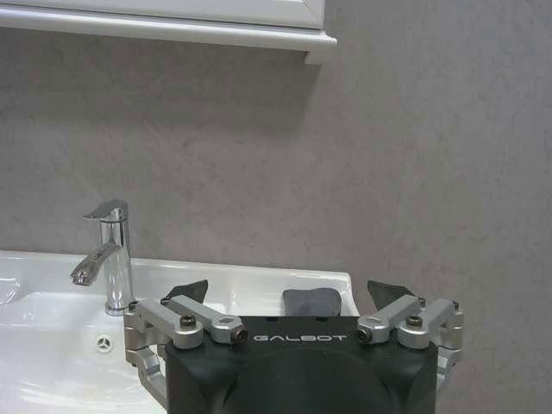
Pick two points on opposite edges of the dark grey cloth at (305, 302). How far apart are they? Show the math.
Physical size ≈ 9.4 cm
Edges: (284, 302), (341, 302)
Apparent size = 341 − 284 = 57 px
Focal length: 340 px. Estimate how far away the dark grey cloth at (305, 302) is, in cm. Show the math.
Distance from the camera = focal length × physical size ÷ apparent size = 340 × 9.4 ÷ 57 = 56.1 cm
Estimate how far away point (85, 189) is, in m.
0.597
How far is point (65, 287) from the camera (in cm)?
60.3
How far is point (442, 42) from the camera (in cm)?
54.9
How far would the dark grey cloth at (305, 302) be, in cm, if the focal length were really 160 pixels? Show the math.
Distance from the camera = focal length × physical size ÷ apparent size = 160 × 9.4 ÷ 57 = 26.4 cm
